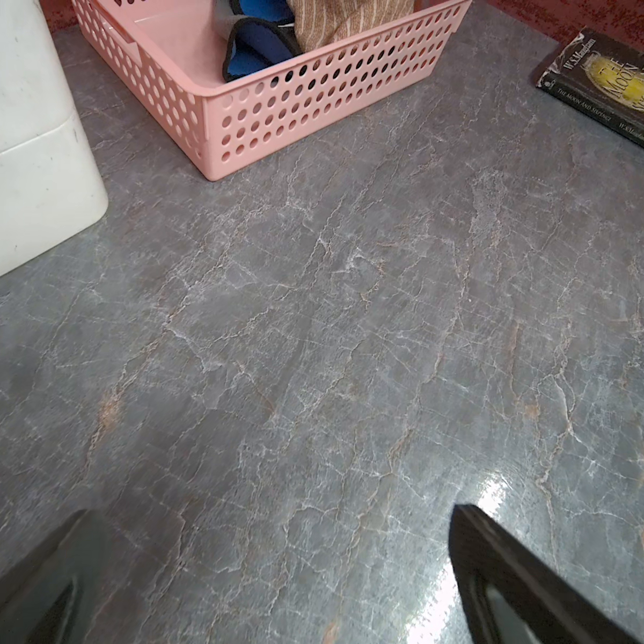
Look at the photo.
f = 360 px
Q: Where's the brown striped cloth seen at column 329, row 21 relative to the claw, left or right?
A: right
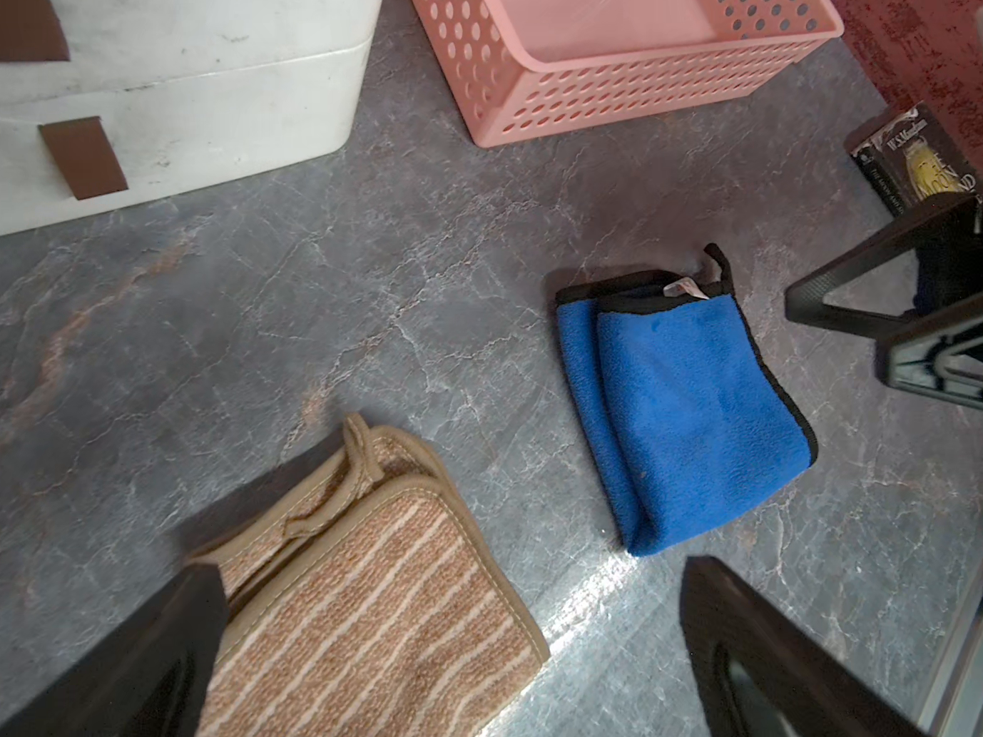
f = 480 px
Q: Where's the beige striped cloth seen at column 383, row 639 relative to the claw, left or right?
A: left
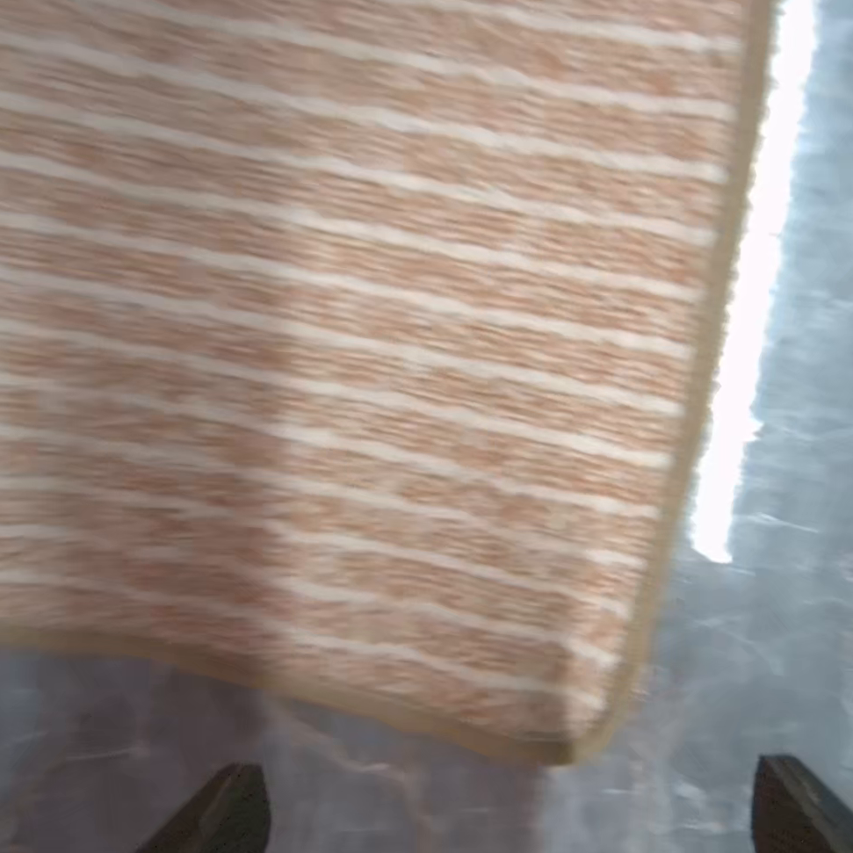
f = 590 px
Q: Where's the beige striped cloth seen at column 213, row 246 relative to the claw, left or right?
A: left
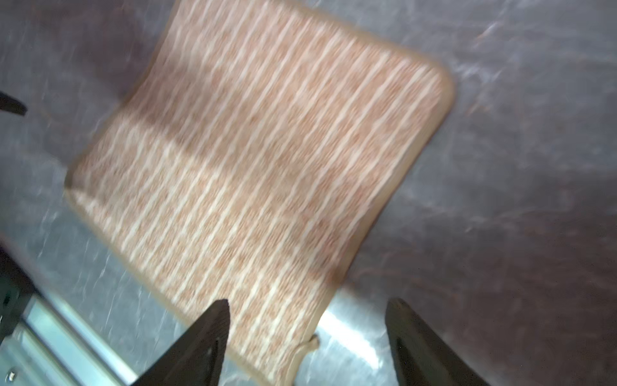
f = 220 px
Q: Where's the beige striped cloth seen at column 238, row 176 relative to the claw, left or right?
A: left
